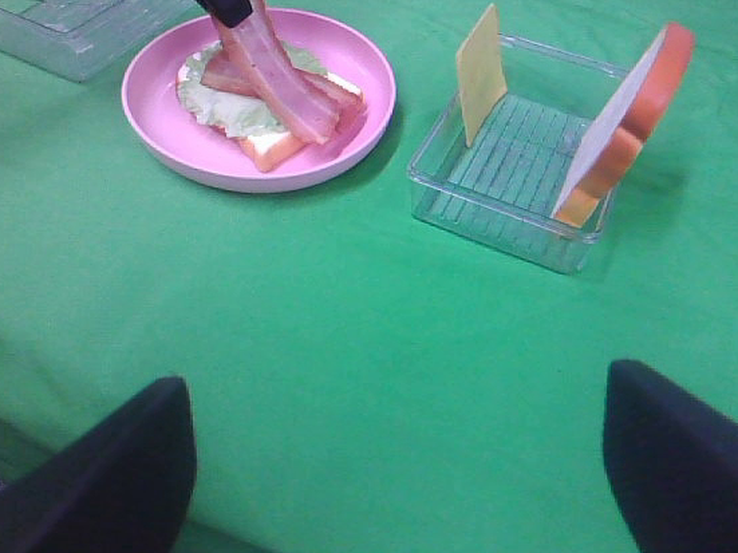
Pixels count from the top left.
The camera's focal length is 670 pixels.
<question>How far is point column 541, row 350 away from point column 39, row 115? [cm] Roughly is fine.</question>
<answer>41</answer>
<question>How far is point column 10, row 54 away from point column 391, row 44? [cm] Roughly is fine.</question>
<answer>32</answer>
<question>How far is point column 261, row 263 away from point column 252, row 289? [cm] Roughly is fine.</question>
<answer>2</answer>
<question>What is the depth value of point column 39, row 115? [cm] Roughly is fine.</question>
<answer>52</answer>
<question>Camera distance of point column 541, row 350? [cm] Roughly is fine.</question>
<answer>41</answer>
